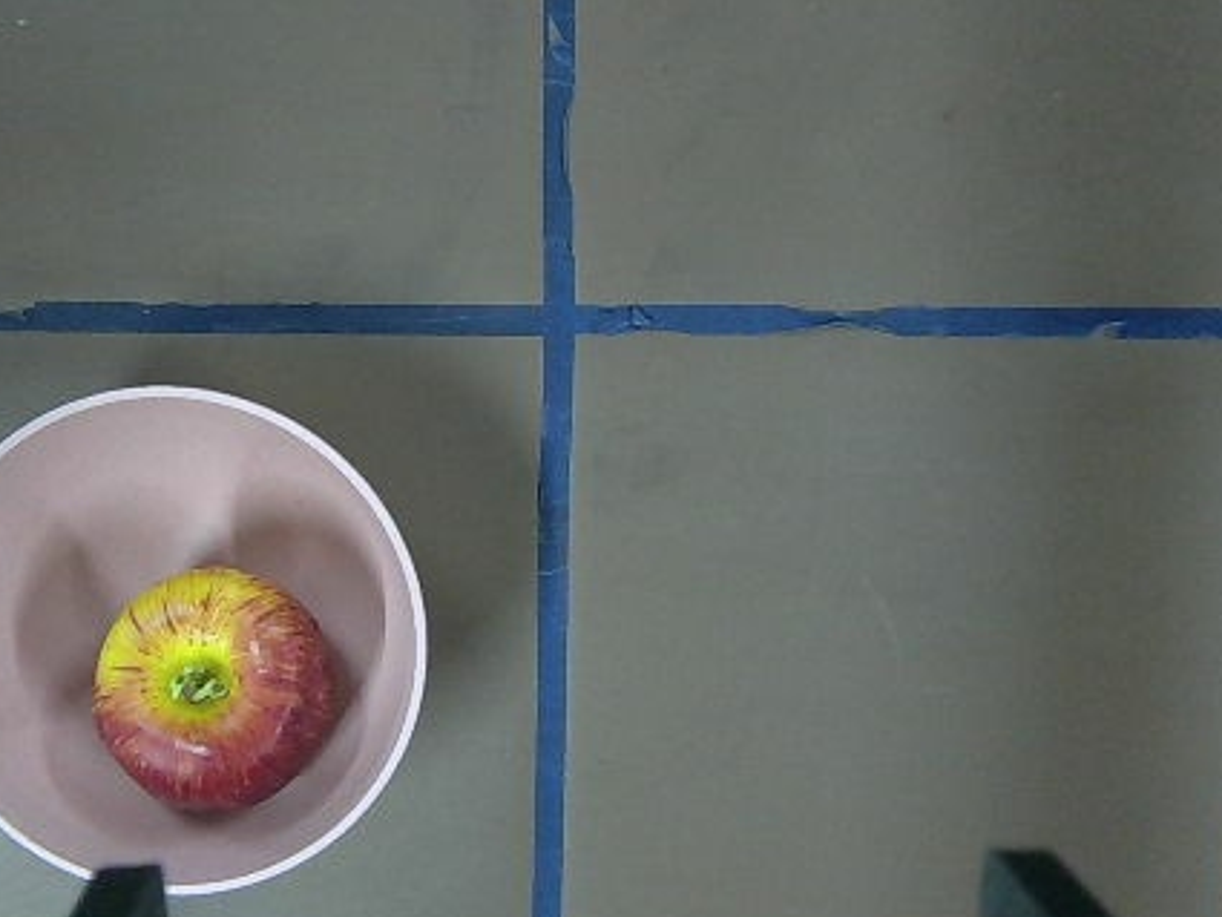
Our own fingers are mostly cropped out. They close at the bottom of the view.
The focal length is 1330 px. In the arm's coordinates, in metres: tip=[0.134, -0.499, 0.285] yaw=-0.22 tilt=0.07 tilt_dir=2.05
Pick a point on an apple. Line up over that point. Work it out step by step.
Apple: pixel (214, 668)
Spot straight below the gripper: (545, 548)
Error right in the picture ≈ -0.098 m
Error up in the picture ≈ -0.025 m
Picture right, in the arm's axes = (cos(yaw), sin(yaw)) = (cos(-0.22), sin(-0.22)) = (0.976, -0.218)
Picture up, in the arm's axes = (-sin(yaw), cos(yaw)) = (0.218, 0.976)
Move = error right × picture right + error up × picture up = -0.098 × (0.976, -0.218) + (-0.025) × (0.218, 0.976) = (-0.101, -0.003) m
New position = tip + move = (0.134, -0.499) + (-0.101, -0.003) = (0.033, -0.502) m
Distance to move = √((-0.101)² + (-0.003)²) = 0.101 m
Lined up before the move (within 0.02 m)? 0.101 ≥ 0.02, so no
